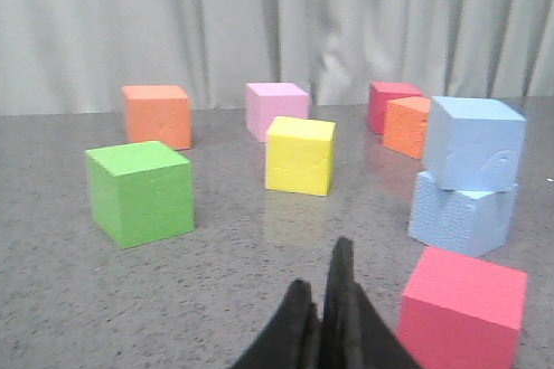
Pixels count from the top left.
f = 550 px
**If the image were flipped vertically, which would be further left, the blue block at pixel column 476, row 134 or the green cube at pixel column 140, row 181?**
the green cube

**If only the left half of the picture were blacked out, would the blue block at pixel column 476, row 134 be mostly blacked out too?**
no

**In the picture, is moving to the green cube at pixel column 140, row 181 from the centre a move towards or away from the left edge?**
towards

